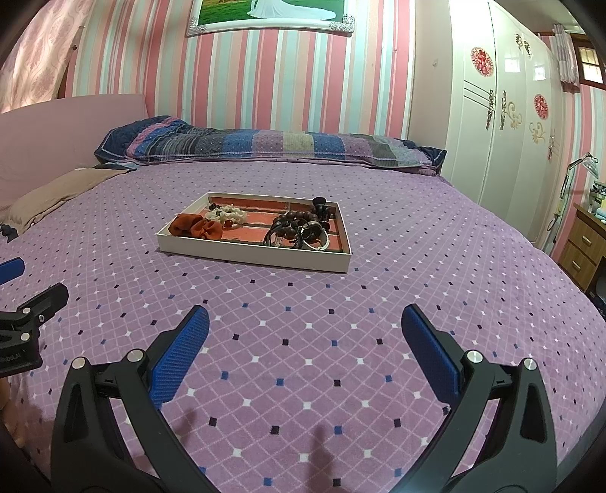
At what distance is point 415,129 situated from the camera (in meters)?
1.525

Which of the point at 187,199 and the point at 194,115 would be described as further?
the point at 194,115

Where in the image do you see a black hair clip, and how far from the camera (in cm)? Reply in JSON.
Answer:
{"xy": [321, 204], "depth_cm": 53.8}

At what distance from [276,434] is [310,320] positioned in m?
0.142

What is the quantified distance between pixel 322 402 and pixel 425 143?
171.7 centimetres

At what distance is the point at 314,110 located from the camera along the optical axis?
63.66 inches

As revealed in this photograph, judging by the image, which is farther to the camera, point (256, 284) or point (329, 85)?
point (329, 85)

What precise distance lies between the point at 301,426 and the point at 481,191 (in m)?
1.764

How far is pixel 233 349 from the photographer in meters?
0.218

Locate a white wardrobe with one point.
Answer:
(504, 124)

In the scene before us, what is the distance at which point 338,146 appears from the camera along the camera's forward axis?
1187mm

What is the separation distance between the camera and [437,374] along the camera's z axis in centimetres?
6.3

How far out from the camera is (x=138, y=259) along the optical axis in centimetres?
33.8

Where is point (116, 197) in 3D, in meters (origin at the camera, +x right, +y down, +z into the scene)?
(-0.650, -0.153, 0.619)

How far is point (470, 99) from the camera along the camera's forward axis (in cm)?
98.3

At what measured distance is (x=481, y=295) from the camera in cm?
30.3

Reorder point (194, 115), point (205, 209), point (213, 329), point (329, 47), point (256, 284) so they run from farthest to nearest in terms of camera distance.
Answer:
point (194, 115) > point (329, 47) > point (205, 209) > point (256, 284) > point (213, 329)

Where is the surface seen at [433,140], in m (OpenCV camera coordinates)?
(0.880, -0.675, 1.287)

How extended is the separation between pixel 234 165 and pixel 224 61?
1.157m
